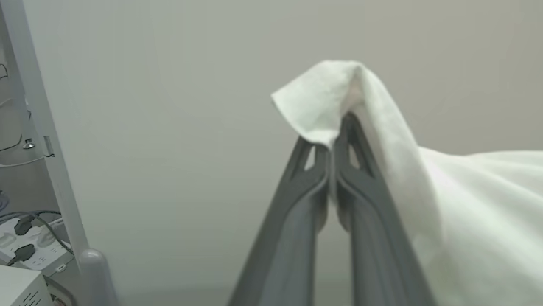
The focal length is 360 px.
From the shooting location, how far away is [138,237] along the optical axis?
610 millimetres

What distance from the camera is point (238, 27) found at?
0.423 m

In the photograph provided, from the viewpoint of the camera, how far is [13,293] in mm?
699

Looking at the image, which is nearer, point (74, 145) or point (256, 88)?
point (256, 88)

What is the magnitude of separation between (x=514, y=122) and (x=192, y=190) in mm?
466

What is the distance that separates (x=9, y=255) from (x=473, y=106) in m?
1.048

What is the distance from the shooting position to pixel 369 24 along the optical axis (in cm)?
40.8

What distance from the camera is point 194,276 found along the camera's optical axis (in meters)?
0.640

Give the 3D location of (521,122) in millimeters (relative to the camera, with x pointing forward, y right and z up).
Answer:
(455, 344, 39)

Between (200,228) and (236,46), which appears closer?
(236,46)

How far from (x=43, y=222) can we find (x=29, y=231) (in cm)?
3.5

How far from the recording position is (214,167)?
1.732 ft

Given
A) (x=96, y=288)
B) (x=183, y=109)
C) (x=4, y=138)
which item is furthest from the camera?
(x=4, y=138)

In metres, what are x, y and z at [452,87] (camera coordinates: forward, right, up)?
(0.437, 0.236, 0.084)

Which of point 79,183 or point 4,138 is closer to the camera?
point 79,183

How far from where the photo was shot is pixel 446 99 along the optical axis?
1.462 feet

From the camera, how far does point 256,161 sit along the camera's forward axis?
0.517 meters

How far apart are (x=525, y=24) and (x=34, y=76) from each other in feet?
2.041

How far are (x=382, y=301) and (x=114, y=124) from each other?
19.83 inches

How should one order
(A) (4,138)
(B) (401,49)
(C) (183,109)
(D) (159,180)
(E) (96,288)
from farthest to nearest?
(A) (4,138)
(E) (96,288)
(D) (159,180)
(C) (183,109)
(B) (401,49)

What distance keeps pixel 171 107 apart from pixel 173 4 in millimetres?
133

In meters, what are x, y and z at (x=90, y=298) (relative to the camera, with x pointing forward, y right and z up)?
(0.675, -0.301, -0.241)

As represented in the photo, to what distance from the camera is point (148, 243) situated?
61.4cm
